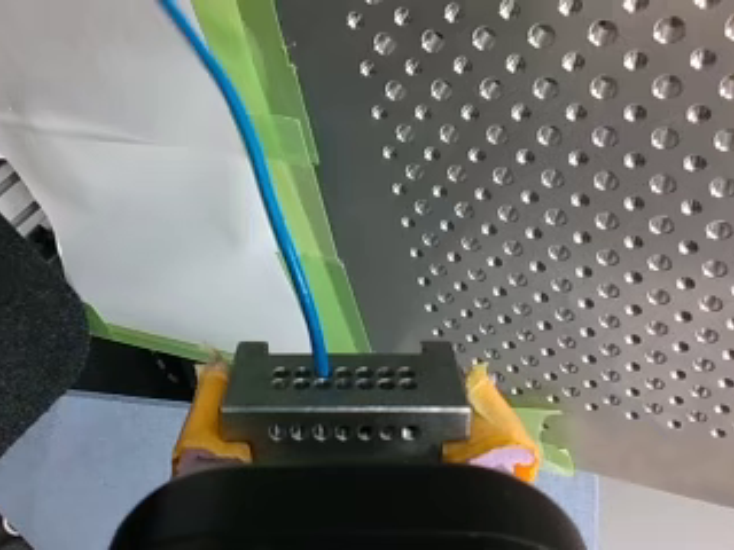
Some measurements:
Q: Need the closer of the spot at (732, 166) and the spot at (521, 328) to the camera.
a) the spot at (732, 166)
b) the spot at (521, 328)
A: a
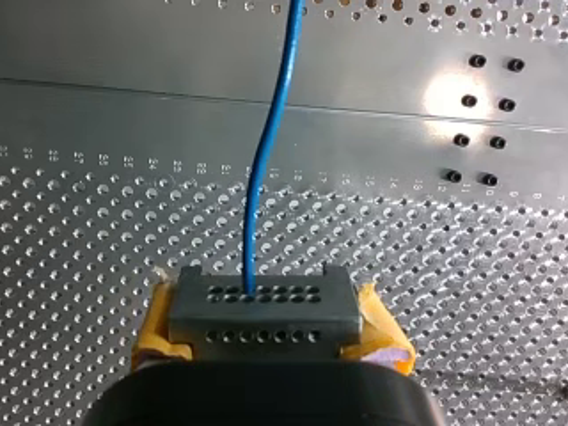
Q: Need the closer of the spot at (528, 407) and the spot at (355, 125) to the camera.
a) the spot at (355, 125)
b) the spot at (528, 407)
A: a
